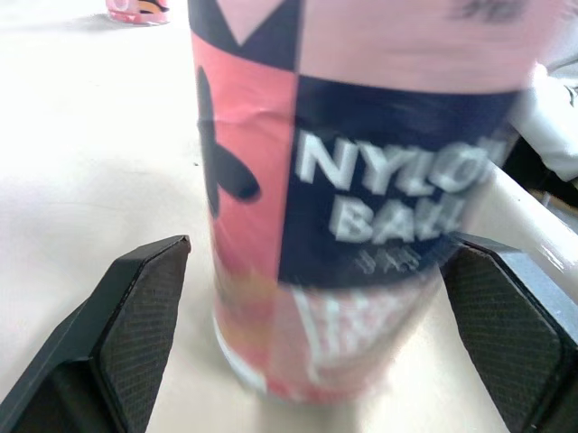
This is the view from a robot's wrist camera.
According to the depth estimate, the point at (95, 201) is 16 cm from the camera.
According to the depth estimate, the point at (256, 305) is 8 cm from the camera.
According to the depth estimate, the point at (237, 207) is 7 cm from the camera.
